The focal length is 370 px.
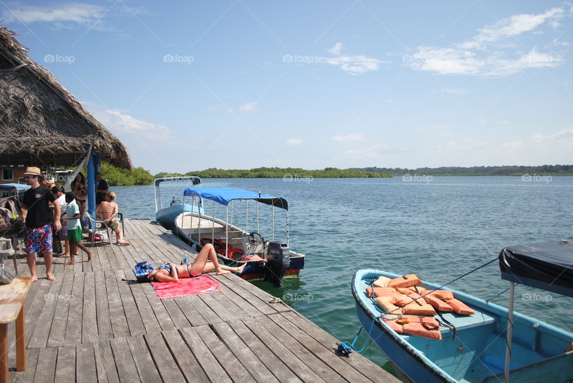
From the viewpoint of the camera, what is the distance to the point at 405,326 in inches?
237

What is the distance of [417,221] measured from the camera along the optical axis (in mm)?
27219

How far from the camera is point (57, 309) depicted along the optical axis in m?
5.34

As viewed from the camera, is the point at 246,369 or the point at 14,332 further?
the point at 14,332

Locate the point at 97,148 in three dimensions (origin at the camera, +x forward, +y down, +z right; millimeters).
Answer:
(10031, -1168, -5100)

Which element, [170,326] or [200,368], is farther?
[170,326]

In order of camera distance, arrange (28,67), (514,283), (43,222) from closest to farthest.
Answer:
(514,283), (43,222), (28,67)

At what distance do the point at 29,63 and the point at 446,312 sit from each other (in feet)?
36.2

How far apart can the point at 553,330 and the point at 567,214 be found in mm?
33625

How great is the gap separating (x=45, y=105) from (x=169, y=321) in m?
7.42

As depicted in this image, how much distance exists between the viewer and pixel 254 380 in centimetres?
362

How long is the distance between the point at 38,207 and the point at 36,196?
223 mm

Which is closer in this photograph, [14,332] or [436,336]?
[14,332]

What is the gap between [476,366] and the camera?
19.9 ft

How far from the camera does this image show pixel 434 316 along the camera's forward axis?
6.43 metres

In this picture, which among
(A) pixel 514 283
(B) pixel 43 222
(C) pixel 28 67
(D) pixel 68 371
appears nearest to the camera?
(D) pixel 68 371

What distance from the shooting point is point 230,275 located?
759 cm

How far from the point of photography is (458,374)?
5910 mm

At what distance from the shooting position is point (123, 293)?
6.16 m

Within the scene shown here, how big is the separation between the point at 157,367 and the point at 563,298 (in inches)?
472

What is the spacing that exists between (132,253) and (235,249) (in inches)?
134

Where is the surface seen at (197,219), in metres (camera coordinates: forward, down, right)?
(15.73, 1.20, -3.78)

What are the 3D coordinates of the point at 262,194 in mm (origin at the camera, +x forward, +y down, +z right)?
(11281, 100, -734)
